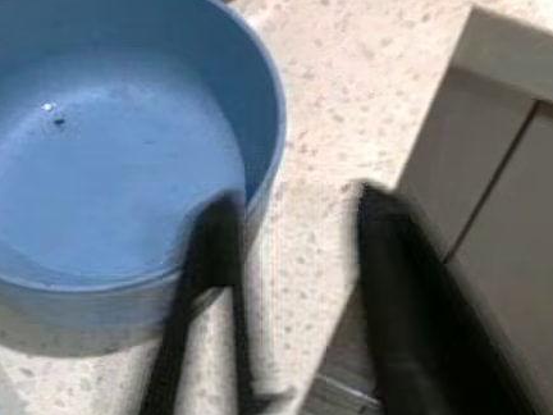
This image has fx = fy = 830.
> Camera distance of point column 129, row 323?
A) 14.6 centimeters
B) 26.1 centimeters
B
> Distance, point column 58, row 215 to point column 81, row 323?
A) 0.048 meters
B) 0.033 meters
A
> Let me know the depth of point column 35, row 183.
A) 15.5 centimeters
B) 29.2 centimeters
B
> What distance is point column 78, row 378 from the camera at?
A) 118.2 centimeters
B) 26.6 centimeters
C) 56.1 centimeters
B
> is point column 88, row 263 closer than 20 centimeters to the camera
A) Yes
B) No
B
